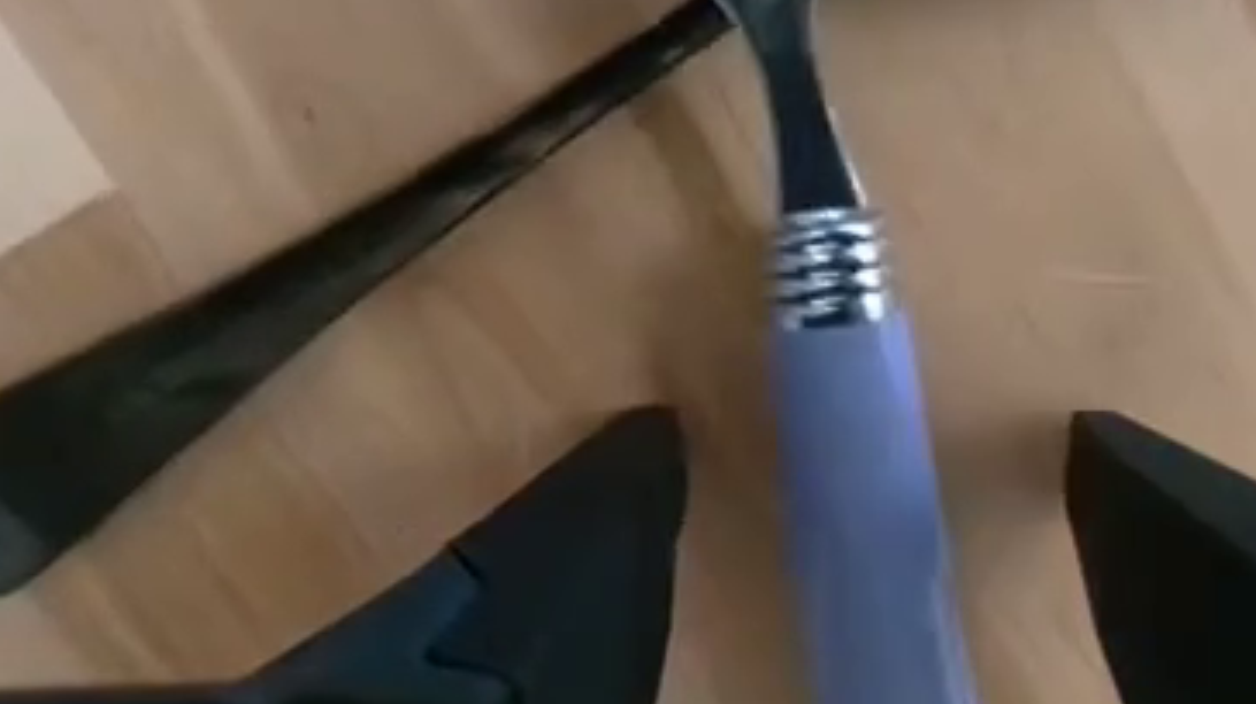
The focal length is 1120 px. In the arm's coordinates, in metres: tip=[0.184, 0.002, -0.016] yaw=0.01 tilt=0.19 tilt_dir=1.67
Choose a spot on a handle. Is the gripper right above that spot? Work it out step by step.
Handle: at (864, 522)
Where the gripper would land: (898, 450)
Gap right in the picture ≈ -0.003 m
Gap up in the picture ≈ -0.003 m
Picture right, in the arm's axes = (cos(yaw), sin(yaw)) = (cos(0.01), sin(0.01)) = (1.000, 0.010)
Picture up, in the arm's axes = (-sin(yaw), cos(yaw)) = (-0.010, 1.000)
Move = gap right * picture right + gap up * picture up = -0.003 * (1.000, 0.010) + (-0.003) * (-0.010, 1.000) = (-0.003, -0.003) m
Goal = tip + move = (0.184, 0.002) + (-0.003, -0.003) = (0.181, -0.001) m
Length of the move = sqrt((-0.003)^2 + (-0.003)^2) = 0.004 m
Lined up (within 0.02 m)? 0.004 < 0.02, so yes
